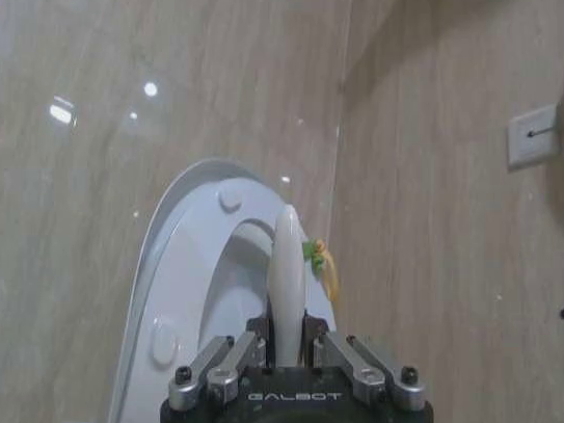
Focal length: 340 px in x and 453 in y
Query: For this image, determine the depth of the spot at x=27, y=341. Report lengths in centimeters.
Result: That's 63.1 cm.
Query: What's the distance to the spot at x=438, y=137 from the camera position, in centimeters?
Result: Its depth is about 94.0 cm.
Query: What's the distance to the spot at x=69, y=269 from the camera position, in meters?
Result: Its depth is about 0.691 m.
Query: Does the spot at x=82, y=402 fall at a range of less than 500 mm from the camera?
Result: No
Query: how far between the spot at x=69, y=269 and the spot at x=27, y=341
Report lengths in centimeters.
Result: Close to 12.3 cm.
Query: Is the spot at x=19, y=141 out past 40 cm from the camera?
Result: Yes
